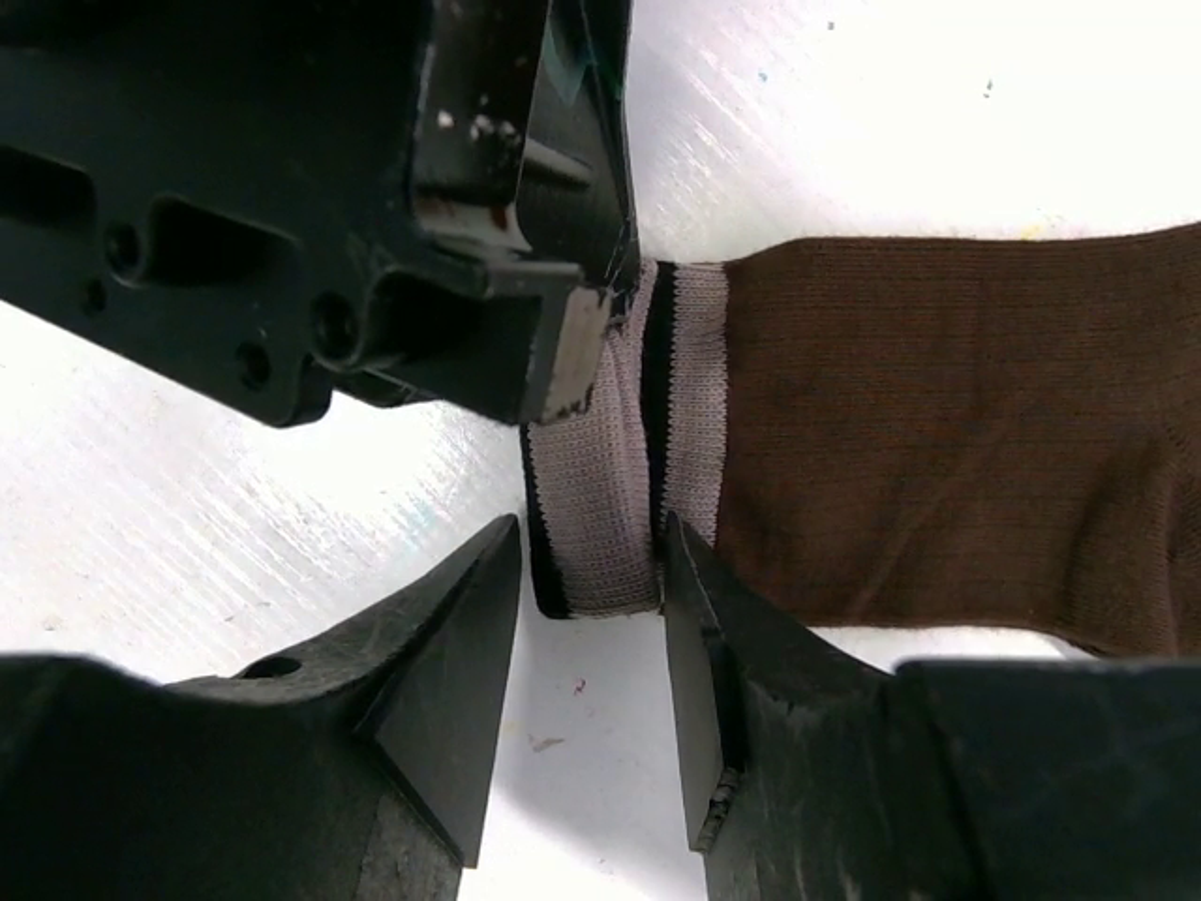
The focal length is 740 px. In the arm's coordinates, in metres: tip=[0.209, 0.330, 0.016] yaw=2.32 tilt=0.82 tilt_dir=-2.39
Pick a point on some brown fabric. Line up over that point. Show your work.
Brown fabric: pixel (965, 417)
Where the gripper would land: (589, 538)
Offset right in the picture ≈ 0.078 m
Offset up in the picture ≈ 0.025 m
Picture right, in the arm's axes = (cos(yaw), sin(yaw)) = (cos(2.32), sin(2.32)) = (-0.681, 0.732)
Picture up, in the arm's axes = (-sin(yaw), cos(yaw)) = (-0.732, -0.681)
Move = offset right × picture right + offset up × picture up = 0.078 × (-0.681, 0.732) + 0.025 × (-0.732, -0.681) = (-0.071, 0.040) m
Target = tip + move = (0.209, 0.330) + (-0.071, 0.040) = (0.138, 0.370) m
Distance to move = √((-0.071)² + 0.040²) = 0.081 m
Lined up already (within 0.02 m)? 0.081 ≥ 0.02, so no
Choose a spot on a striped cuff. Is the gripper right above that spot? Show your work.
Striped cuff: pixel (640, 458)
Where the gripper would land: (589, 538)
Offset right in the picture ≈ 0.011 m
Offset up in the picture ≈ 0.016 m
Picture right, in the arm's axes = (cos(yaw), sin(yaw)) = (cos(2.32), sin(2.32)) = (-0.681, 0.732)
Picture up, in the arm's axes = (-sin(yaw), cos(yaw)) = (-0.732, -0.681)
Move = offset right × picture right + offset up × picture up = 0.011 × (-0.681, 0.732) + 0.016 × (-0.732, -0.681) = (-0.019, -0.003) m
Target = tip + move = (0.209, 0.330) + (-0.019, -0.003) = (0.190, 0.327) m
Distance to move = √((-0.019)² + (-0.003)²) = 0.019 m
Lined up (within 0.02 m)? 0.019 < 0.02, so yes
